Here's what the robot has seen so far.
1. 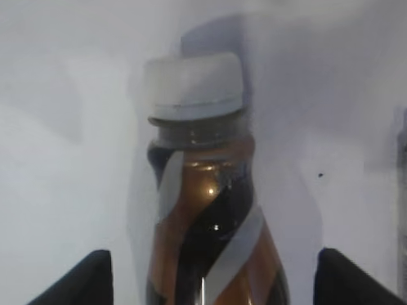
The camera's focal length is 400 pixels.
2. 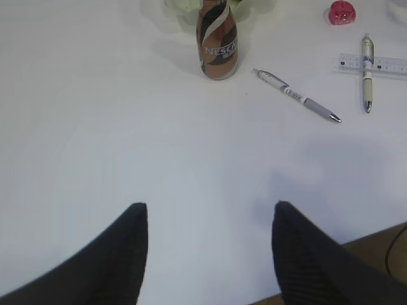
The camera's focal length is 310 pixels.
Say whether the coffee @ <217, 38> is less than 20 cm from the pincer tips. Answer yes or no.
no
